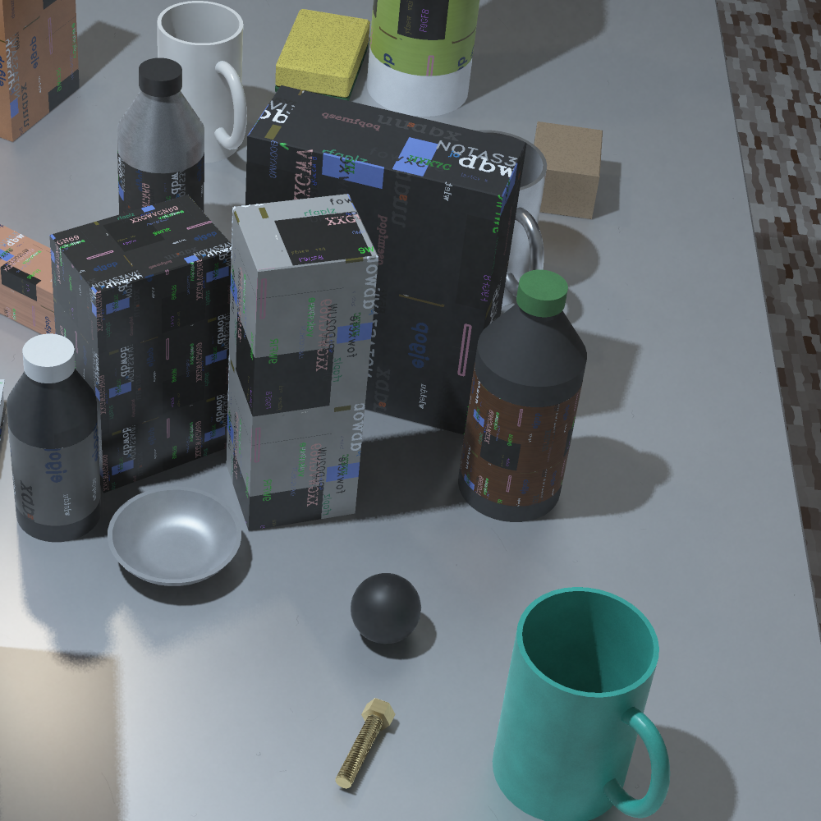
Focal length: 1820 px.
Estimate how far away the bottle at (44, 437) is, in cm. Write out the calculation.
True size ≈ 5.2 cm
Opposite edges: (10, 440), (97, 435)
Size in pixels = √((97 − 10)² + (440 − 435)²) = 87 px
Depth = focal length × true size / size in pixels = 1820 × 5.2 / 87 = 108.8 cm
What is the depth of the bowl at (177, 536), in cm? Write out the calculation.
True size ≈ 8.2 cm
Opposite edges: (107, 536), (240, 536)
Size in pixels = 240 − 107 = 133 px
Depth = focal length × true size / size in pixels = 1820 × 8.2 / 133 = 112.2 cm
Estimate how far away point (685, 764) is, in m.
1.06
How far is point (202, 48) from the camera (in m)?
1.39
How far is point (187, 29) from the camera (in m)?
1.45
